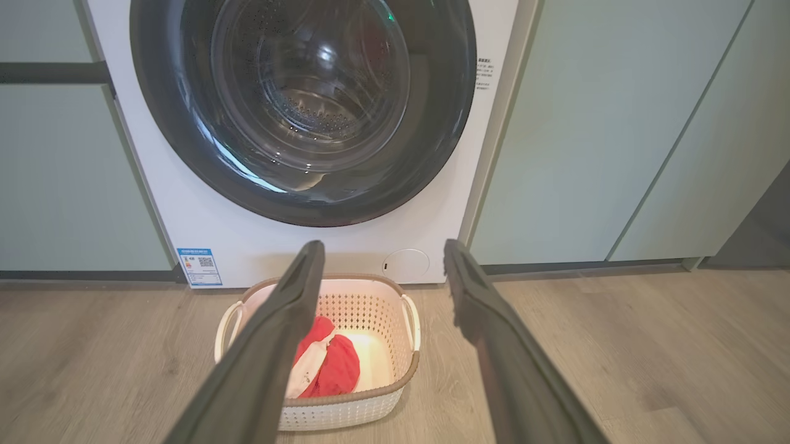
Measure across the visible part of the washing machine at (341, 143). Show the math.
Real size ≈ 59.5 cm
Opposite edges: (131, 143), (481, 143)
Apparent size = 481 - 131 = 350 px
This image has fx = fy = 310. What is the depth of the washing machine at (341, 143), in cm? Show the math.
Depth = focal length × real size / apparent size = 310 × 59.5 / 350 = 52.7 cm
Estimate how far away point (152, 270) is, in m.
0.662
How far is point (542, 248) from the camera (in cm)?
75.3
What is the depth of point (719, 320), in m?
0.773
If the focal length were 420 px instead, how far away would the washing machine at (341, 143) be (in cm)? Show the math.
Depth = focal length × real size / apparent size = 420 × 59.5 / 350 = 71.4 cm
